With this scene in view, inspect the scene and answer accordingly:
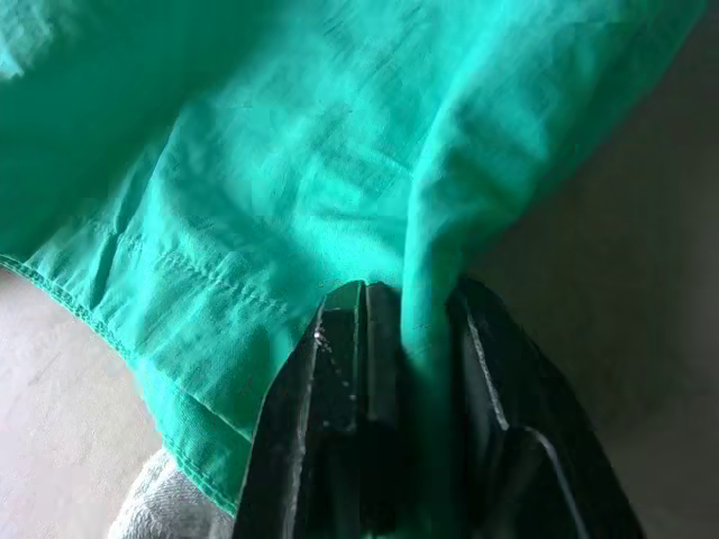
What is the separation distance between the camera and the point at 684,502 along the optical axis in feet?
0.271

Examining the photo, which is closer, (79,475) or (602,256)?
(602,256)

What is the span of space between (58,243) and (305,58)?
9.5 cm

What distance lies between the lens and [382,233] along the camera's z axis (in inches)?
3.80

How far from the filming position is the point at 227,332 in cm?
9.9

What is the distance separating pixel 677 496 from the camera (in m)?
0.083

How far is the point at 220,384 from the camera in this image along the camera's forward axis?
0.304 feet

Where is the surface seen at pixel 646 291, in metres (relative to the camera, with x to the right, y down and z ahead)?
(0.062, 0.005, 0.095)

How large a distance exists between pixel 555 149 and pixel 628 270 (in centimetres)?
3.4

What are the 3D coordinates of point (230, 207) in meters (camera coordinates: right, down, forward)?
(-0.035, -0.016, 0.118)

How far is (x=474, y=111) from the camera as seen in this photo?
0.273 ft

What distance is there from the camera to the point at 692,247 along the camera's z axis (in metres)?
0.094

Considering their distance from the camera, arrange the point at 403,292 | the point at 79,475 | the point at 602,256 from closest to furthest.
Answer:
the point at 403,292 → the point at 602,256 → the point at 79,475

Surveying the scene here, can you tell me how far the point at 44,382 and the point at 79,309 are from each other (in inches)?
1.72

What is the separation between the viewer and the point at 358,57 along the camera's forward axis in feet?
0.379

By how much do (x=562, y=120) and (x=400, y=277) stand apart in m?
0.042

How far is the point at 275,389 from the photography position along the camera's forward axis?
2.46 inches

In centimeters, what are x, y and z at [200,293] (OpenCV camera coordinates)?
(-3.9, 0.6, 10.7)

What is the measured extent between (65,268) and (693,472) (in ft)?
0.539

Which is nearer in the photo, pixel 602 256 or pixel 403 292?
pixel 403 292

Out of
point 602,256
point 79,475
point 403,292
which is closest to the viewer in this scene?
point 403,292

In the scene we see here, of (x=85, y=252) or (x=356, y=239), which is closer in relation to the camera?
(x=356, y=239)
